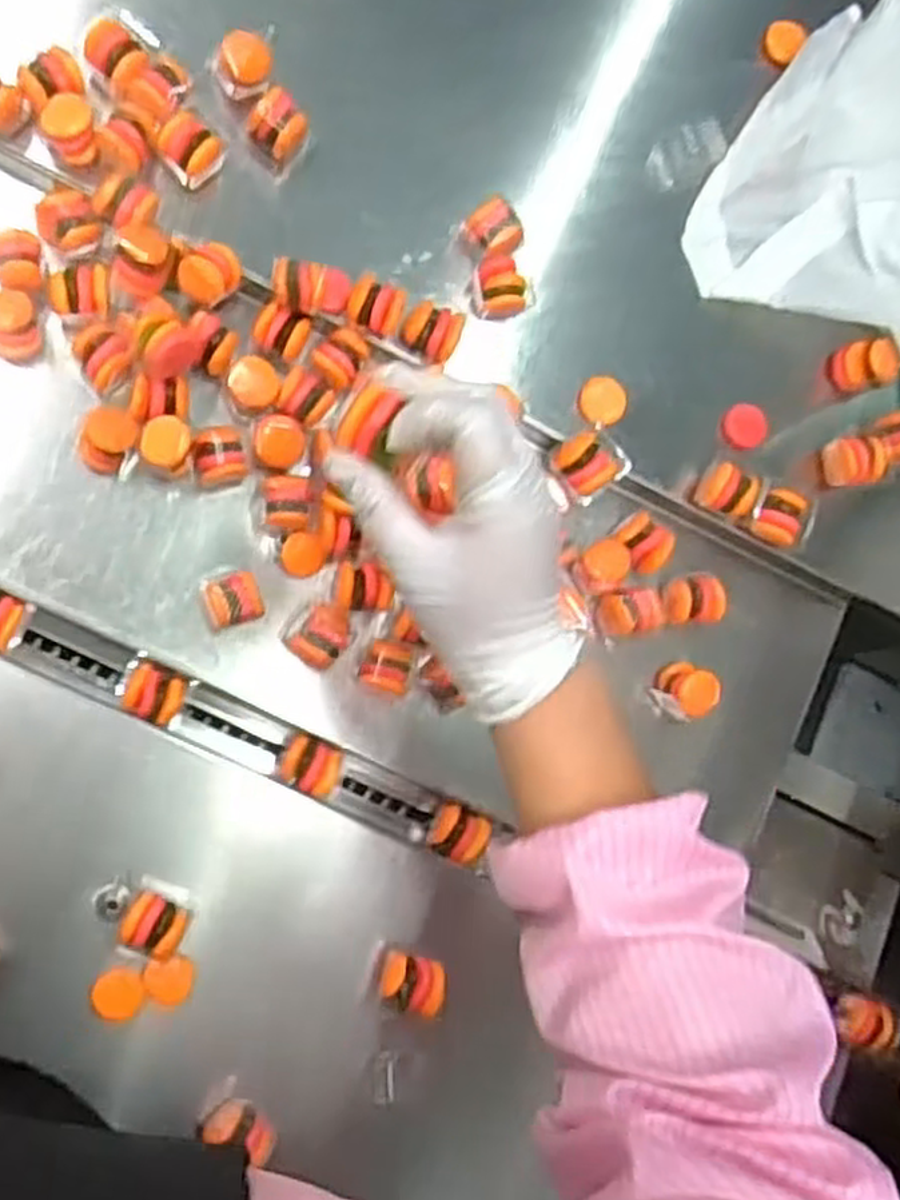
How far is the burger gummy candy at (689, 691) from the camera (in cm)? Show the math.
Edge pixels: (648, 691), (722, 691)
Physical size ≈ 4.7 cm
Size in the image = 722 − 648 = 74 px
Focal length ≈ 950 px
Distance = focal length × physical size ÷ size in the image = 950 × 4.7 ÷ 74 = 60.3 cm
